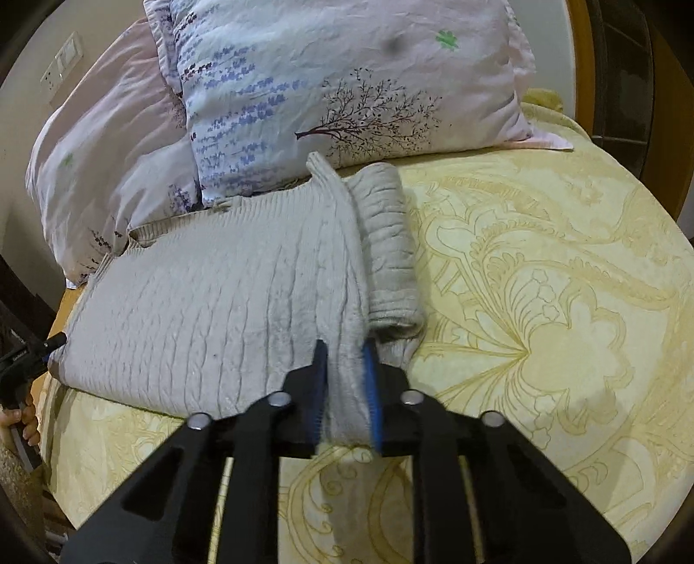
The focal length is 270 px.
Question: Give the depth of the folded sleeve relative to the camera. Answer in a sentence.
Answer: The picture puts the folded sleeve at a depth of 5.9 in.

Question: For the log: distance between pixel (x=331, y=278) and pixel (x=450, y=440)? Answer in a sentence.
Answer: A straight line from pixel (x=331, y=278) to pixel (x=450, y=440) would be 4.0 in long.

